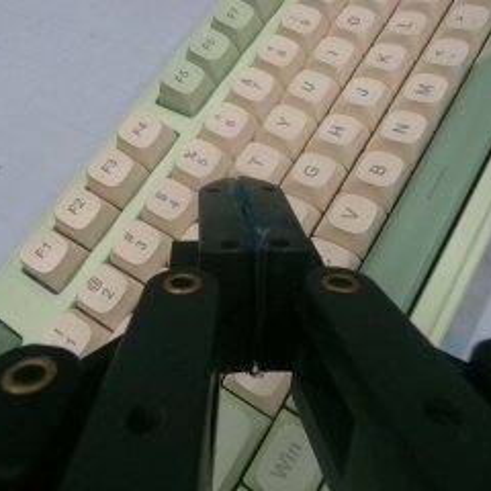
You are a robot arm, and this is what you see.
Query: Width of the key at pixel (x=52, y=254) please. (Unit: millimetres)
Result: 18 mm
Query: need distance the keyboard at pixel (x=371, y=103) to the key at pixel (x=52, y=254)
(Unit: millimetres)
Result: 124 mm
